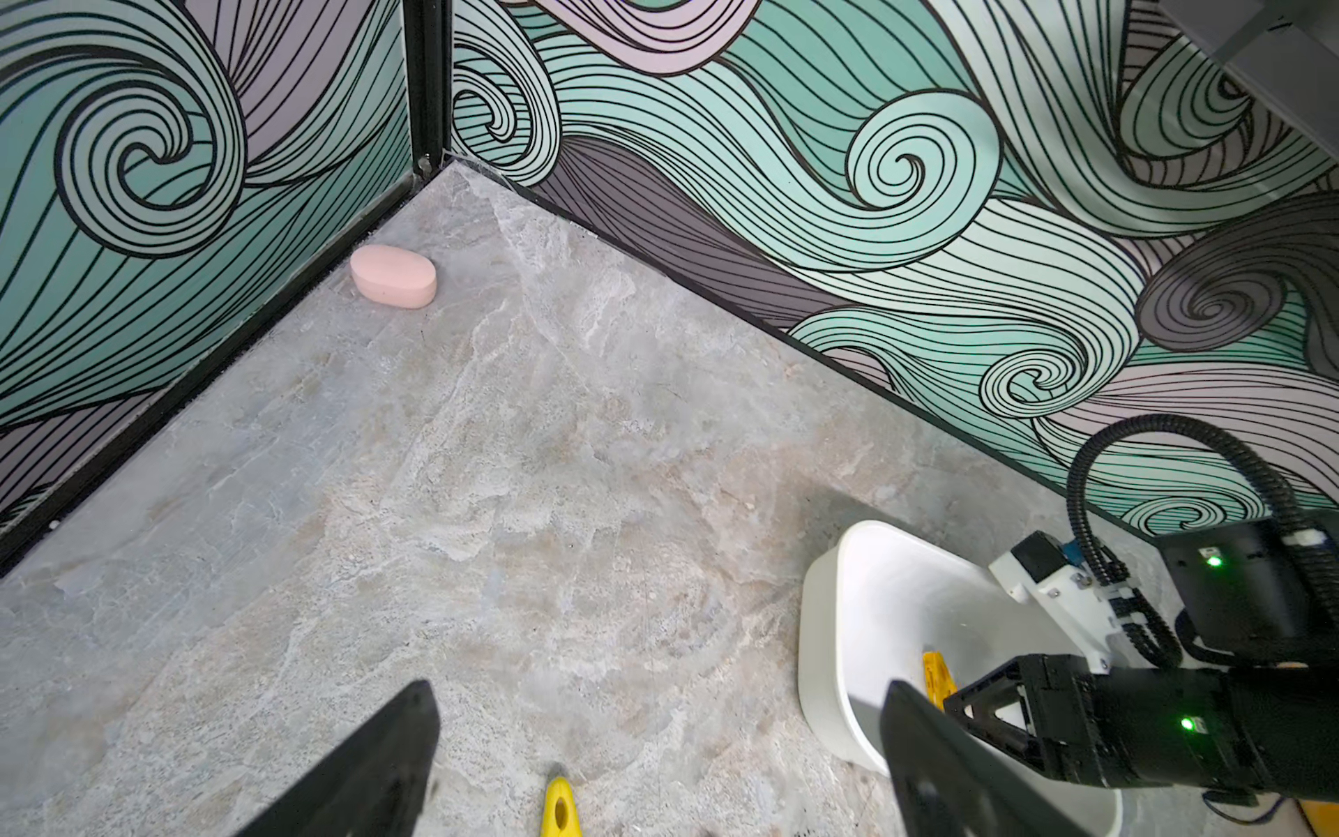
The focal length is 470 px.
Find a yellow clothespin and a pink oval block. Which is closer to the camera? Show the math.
Yellow clothespin: pixel (558, 807), depth: about 26.8 cm
Pink oval block: pixel (392, 275), depth: about 36.6 cm
Compare the depths: 26.8 < 36.6
Closer to the camera: yellow clothespin
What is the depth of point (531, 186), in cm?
53.3
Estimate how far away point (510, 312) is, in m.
0.42
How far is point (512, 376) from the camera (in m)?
0.39
